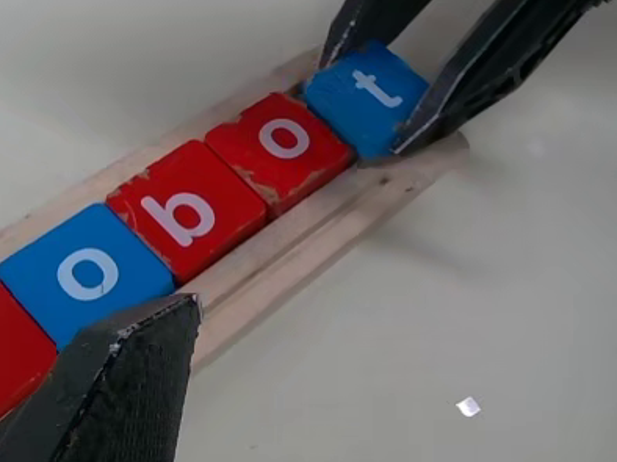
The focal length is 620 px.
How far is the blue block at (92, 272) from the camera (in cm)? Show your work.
Physical span ≈ 3.1 cm
Endpoints: (30, 313), (141, 242)
Span in the image = √((141 - 30)² + (313 - 242)²) = 132 px
Distance = focal length × physical span / span in the image = 620 × 3.1 / 132 = 14.6 cm
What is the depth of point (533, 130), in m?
0.208
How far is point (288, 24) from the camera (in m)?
0.214
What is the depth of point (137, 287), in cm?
15.4
